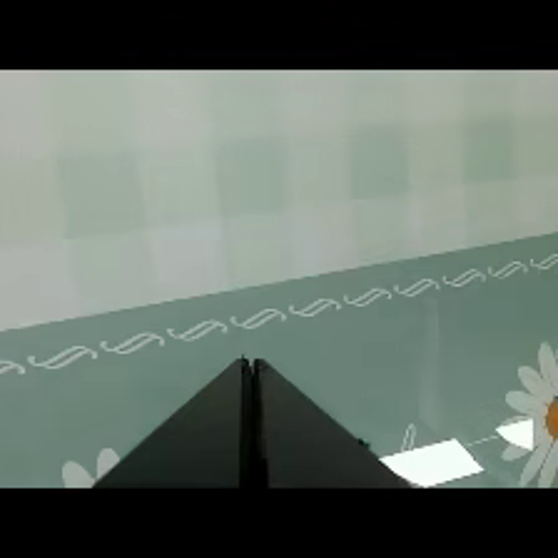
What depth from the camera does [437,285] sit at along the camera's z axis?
365 millimetres

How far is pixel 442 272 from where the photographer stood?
0.365 metres

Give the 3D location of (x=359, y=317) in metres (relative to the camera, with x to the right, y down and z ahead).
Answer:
(0.058, 0.017, 0.350)

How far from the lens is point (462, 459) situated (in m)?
0.393

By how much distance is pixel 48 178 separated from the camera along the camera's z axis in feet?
0.916

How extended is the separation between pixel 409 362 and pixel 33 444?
218 millimetres

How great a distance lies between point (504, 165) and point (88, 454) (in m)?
0.295

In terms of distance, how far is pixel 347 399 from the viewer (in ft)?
1.163

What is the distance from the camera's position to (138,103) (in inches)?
11.36

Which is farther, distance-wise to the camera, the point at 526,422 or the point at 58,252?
the point at 526,422

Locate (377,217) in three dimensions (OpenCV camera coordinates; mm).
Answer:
(67, -41, 344)

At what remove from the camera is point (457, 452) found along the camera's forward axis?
0.390 metres

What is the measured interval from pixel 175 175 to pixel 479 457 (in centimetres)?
27.1

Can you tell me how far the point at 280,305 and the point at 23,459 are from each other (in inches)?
5.98

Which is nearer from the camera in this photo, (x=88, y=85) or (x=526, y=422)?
(x=88, y=85)

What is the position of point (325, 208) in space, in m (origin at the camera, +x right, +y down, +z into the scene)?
(0.036, -0.045, 0.331)

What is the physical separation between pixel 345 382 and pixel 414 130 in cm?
15.1

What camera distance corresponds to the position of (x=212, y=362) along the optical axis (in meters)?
0.321

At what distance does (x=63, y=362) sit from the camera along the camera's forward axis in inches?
11.56

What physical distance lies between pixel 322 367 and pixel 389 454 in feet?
0.253
